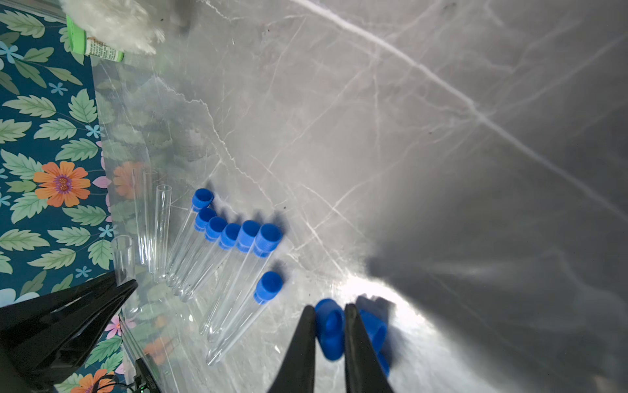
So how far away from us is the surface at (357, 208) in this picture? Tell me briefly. The surface at (357, 208) is at a depth of 11.1cm.
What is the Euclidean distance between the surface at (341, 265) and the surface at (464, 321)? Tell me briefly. The distance of the surface at (341, 265) from the surface at (464, 321) is about 5.7cm.
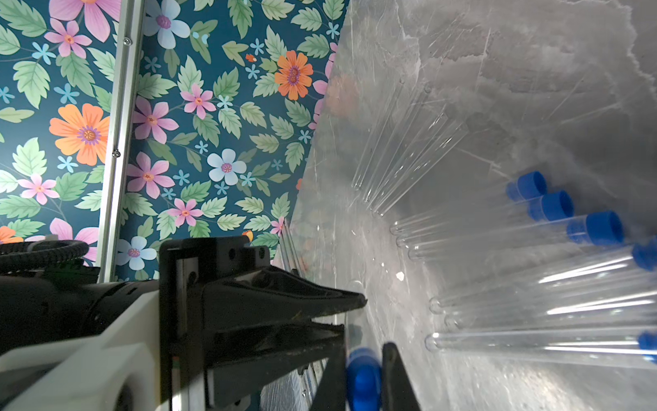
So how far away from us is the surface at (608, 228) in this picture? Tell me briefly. The surface at (608, 228) is at a depth of 12.1cm.
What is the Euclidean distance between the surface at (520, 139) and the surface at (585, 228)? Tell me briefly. The distance of the surface at (520, 139) from the surface at (585, 228) is about 7.1cm.
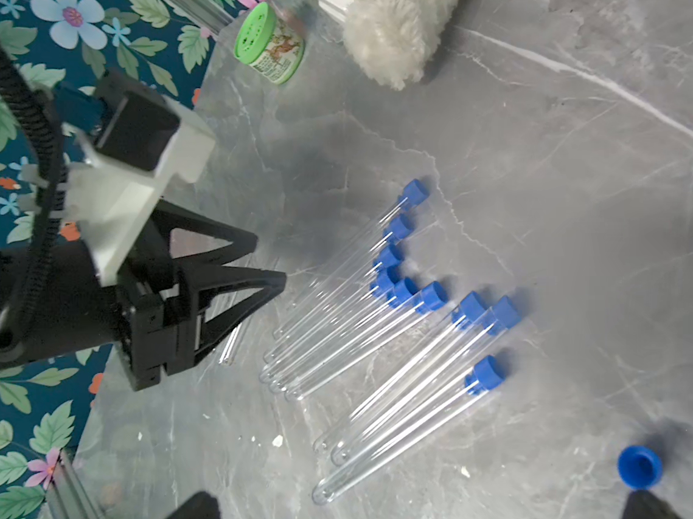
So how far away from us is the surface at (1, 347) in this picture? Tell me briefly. The surface at (1, 347) is at a depth of 20.7cm.
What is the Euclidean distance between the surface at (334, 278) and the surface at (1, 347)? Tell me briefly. The distance of the surface at (334, 278) from the surface at (1, 347) is about 19.9cm.
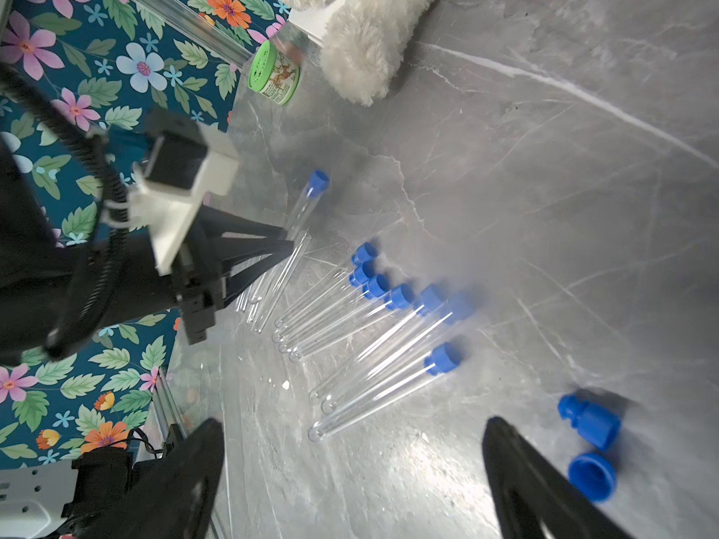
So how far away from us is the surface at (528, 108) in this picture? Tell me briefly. The surface at (528, 108) is at a depth of 19.3cm.
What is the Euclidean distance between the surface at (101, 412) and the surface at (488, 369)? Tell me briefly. The distance of the surface at (101, 412) from the surface at (488, 369) is about 85.4cm.
